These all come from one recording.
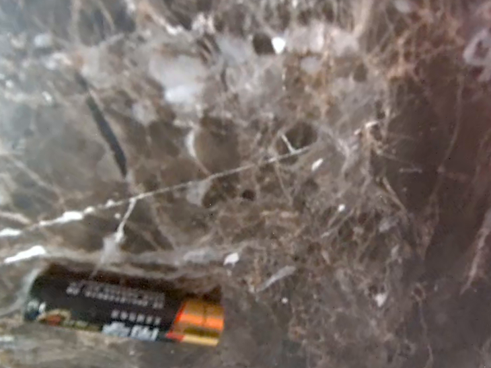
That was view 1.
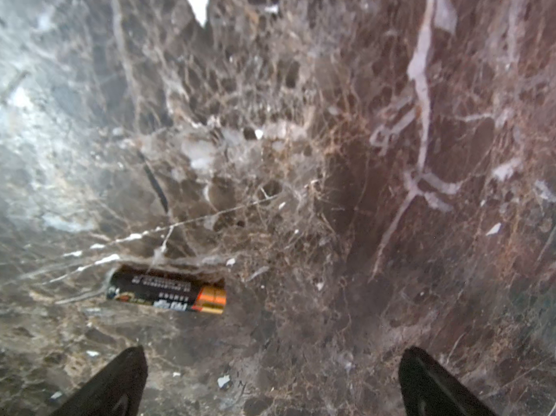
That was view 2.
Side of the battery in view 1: left.
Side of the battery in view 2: left.
